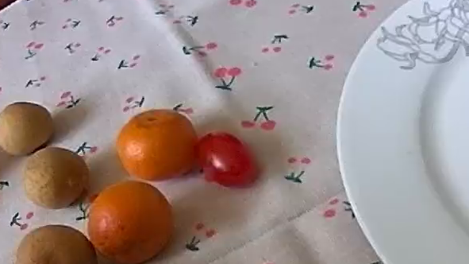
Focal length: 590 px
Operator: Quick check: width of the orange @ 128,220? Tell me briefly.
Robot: Roughly 31 mm.
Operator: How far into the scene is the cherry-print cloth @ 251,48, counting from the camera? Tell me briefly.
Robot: Around 280 mm.
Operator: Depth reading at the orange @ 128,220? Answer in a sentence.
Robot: The camera is 208 mm from the orange @ 128,220.
